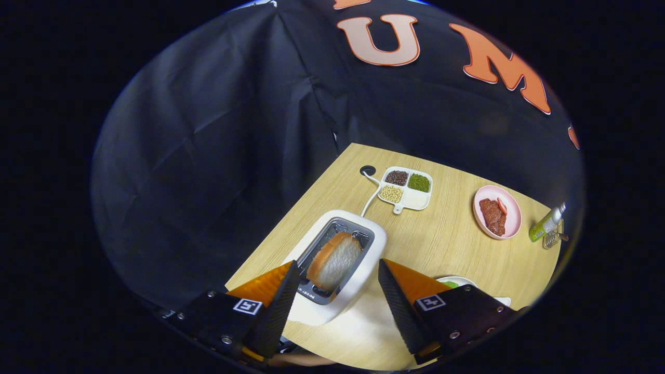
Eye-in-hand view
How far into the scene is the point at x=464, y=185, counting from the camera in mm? 457
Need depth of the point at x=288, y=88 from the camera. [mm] 612
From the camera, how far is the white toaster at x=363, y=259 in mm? 215
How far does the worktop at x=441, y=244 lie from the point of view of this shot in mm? 351
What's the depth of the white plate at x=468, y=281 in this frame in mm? 243
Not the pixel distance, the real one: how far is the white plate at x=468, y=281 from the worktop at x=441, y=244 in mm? 137
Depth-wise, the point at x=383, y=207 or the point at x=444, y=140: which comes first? point at x=383, y=207
